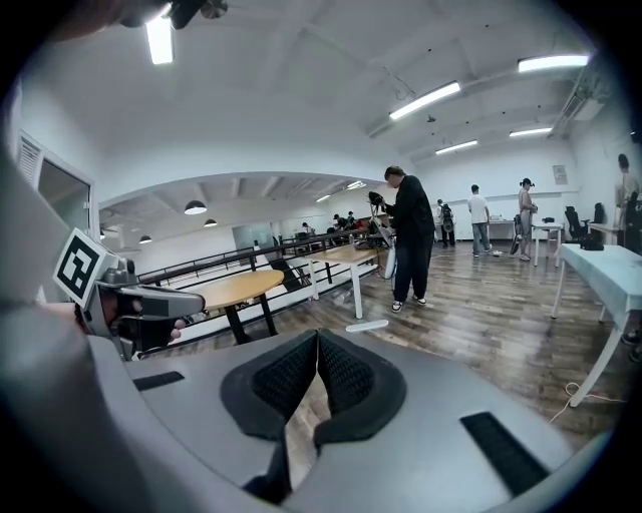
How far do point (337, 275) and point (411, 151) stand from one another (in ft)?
15.332

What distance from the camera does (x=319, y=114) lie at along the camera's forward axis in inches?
95.07

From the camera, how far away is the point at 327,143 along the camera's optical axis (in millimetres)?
2614

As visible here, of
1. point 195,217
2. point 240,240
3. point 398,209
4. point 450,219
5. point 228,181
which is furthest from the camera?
point 240,240

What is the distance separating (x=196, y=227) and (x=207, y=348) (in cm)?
624.3

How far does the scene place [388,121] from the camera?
266.8 centimetres

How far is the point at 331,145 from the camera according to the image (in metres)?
2.671

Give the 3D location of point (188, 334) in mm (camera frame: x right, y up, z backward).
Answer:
(-1844, -1116, -1588)

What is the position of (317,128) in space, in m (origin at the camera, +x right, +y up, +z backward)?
(-0.036, 2.466, -2.456)

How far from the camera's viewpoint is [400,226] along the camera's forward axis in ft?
5.302

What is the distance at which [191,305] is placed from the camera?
0.152 metres

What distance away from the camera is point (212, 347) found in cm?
145.1

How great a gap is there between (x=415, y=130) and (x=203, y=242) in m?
8.901

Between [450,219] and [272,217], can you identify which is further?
[272,217]

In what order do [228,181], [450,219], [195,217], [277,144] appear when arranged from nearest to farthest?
[277,144] → [450,219] → [228,181] → [195,217]

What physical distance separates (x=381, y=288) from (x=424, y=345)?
4.488 ft

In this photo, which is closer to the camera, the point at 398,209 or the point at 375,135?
the point at 398,209

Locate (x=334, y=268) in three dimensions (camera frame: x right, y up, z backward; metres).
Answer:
(0.322, -0.279, -3.193)

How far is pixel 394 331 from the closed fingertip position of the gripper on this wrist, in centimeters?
167.0

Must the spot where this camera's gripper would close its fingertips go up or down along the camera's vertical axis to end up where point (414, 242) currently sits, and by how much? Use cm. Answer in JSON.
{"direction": "up", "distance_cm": 18.7}

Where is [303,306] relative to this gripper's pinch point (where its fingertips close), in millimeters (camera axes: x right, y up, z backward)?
(-240, -745, -2174)

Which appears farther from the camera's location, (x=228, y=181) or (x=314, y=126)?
(x=228, y=181)

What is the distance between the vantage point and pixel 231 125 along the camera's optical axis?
166.1 cm

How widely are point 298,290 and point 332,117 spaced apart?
3662 mm

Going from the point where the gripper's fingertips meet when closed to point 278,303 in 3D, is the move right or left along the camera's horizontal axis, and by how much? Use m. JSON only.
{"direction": "left", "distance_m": 0.651}

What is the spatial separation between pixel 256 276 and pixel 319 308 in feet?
3.456

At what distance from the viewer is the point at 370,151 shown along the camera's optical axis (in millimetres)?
3350
